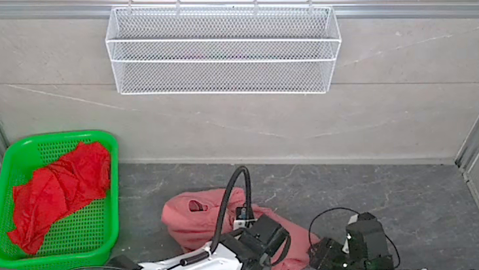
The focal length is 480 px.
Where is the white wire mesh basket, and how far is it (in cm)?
(165, 55), 89.8 cm
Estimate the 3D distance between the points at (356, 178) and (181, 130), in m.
0.457
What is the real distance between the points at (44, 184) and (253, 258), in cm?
58.0
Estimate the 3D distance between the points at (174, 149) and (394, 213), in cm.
57.0
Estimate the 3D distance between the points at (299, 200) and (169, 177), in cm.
32.7
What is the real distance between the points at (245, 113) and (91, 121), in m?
0.373
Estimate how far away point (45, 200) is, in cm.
106.5
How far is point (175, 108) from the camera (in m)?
1.140
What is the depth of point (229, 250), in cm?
71.8
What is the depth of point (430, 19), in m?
0.964
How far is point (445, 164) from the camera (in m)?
1.258
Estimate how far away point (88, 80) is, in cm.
106.9
